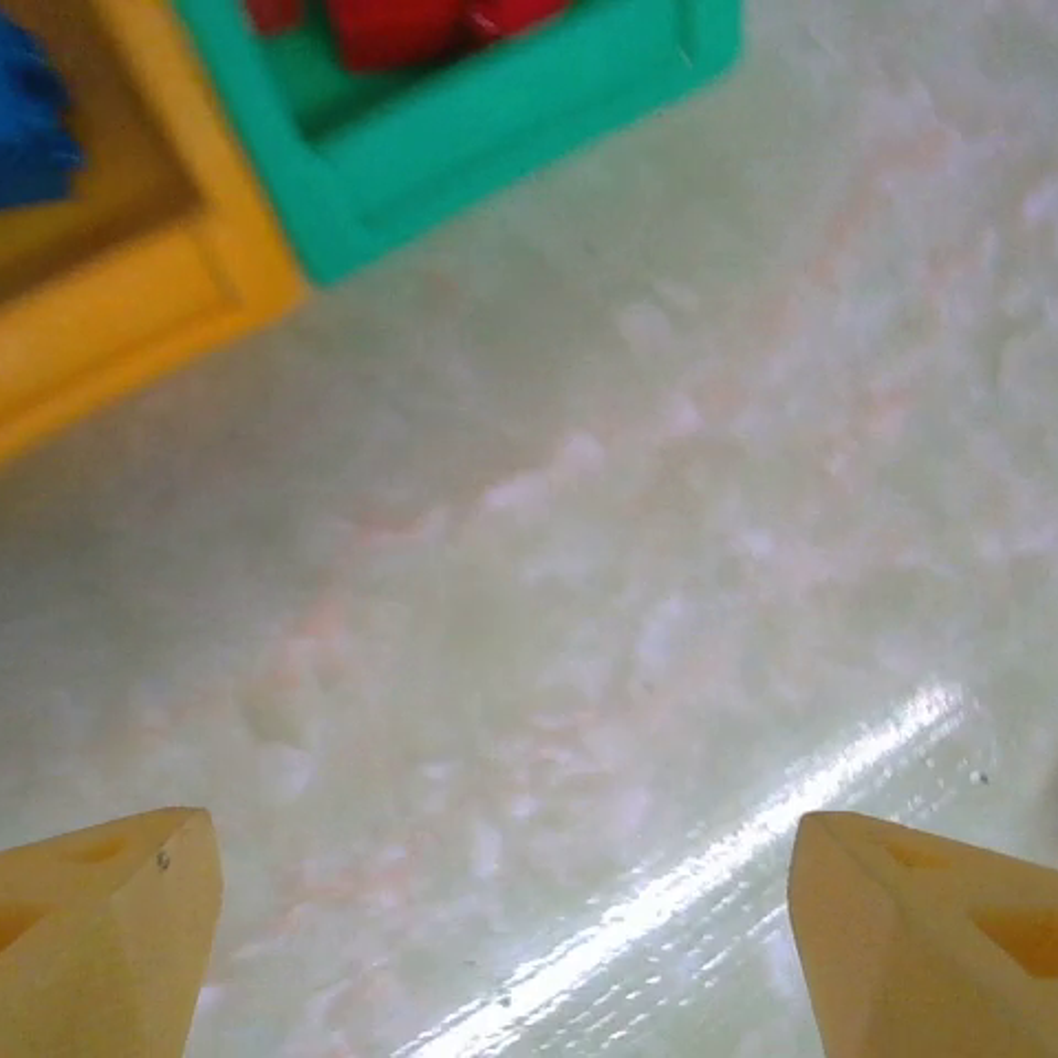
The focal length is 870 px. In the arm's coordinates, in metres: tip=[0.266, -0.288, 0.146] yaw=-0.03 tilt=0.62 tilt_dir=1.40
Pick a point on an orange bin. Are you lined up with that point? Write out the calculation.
Orange bin: at (31, 364)
Spot straight below the gripper: (453, 693)
Gap right in the picture ≈ -0.092 m
Gap up in the picture ≈ 0.071 m
Picture right, in the arm's axes = (cos(yaw), sin(yaw)) = (cos(-0.03), sin(-0.03)) = (1.000, -0.030)
Picture up, in the arm's axes = (-sin(yaw), cos(yaw)) = (0.030, 1.000)
Move = gap right * picture right + gap up * picture up = -0.092 * (1.000, -0.030) + 0.071 * (0.030, 1.000) = (-0.090, 0.074) m
Target = tip + move = (0.266, -0.288) + (-0.090, 0.074) = (0.176, -0.214) m
Length of the move = sqrt((-0.090)^2 + 0.074^2) = 0.117 m
Lined up (within 0.02 m)? 0.117 >= 0.02, so no
